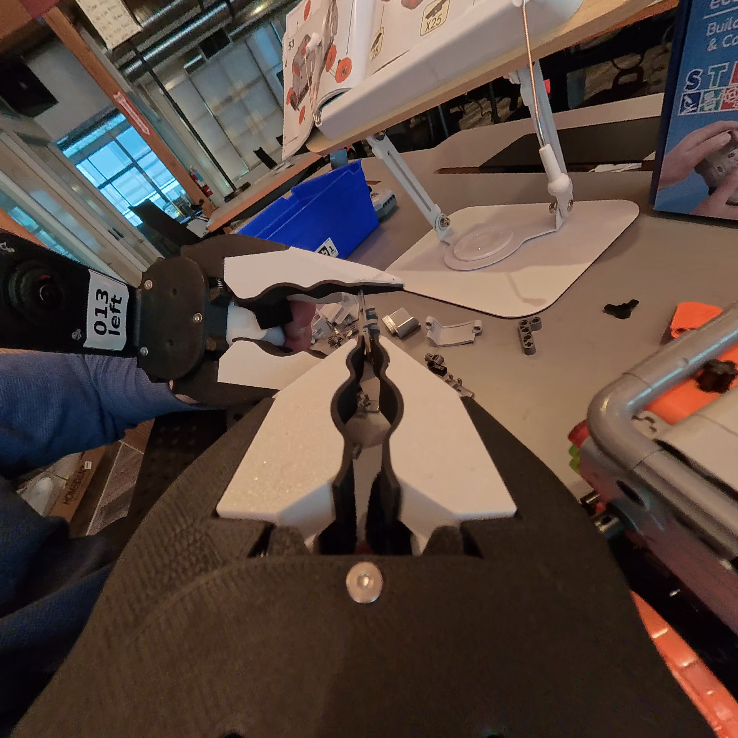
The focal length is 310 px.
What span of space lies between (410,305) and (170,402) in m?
0.285

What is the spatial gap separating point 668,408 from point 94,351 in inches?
8.87

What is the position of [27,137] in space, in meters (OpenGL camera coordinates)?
(-4.154, 2.821, -3.766)

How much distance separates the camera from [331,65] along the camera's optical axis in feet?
0.827

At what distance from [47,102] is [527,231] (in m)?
6.543

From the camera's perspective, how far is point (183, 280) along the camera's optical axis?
0.590 ft

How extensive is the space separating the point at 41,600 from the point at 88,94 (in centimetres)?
650.8

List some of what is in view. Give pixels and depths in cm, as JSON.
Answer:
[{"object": "desk", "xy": [559, 379], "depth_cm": 20.0}, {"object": "open instruction booklet", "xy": [359, 52], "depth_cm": 24.3}]

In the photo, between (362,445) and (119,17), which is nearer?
(362,445)

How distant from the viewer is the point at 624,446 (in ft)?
0.196

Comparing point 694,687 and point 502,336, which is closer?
point 694,687

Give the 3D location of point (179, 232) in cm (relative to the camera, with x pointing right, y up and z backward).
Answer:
(-122.9, 88.7, -201.0)

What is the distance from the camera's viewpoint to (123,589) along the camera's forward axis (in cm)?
5.2

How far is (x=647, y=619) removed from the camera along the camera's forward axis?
7.6 cm

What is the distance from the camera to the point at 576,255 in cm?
26.5

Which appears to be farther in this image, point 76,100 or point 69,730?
point 76,100

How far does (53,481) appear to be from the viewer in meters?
1.763

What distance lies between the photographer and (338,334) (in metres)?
0.357
